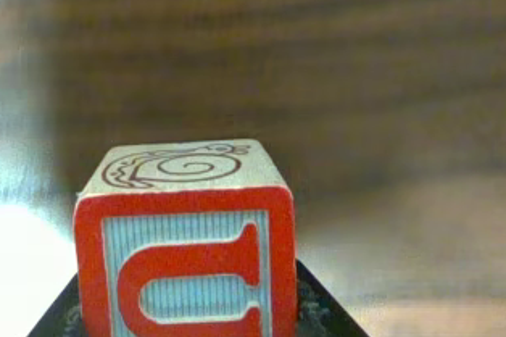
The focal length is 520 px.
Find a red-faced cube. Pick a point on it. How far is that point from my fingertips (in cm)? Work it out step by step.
Where the fingertips would meet: pixel (176, 310), depth ~ 9.5 cm
Red-faced cube: pixel (184, 212), depth ~ 7.2 cm
Ahead = object depth - fingertip depth = 7.2 - 9.5 = -2.3 cm
Right of the fingertips ~ 0.1 cm
Down from the fingertips ~ -2.2 cm
Straight-line distance = sqrt(ahead**2 + right**2 + down**2) = sqrt((-2.3)**2 + 0.1**2 + (-2.2)**2) = 3.2 cm
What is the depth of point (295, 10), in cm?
9.4
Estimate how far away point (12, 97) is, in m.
0.10
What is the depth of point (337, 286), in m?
0.11
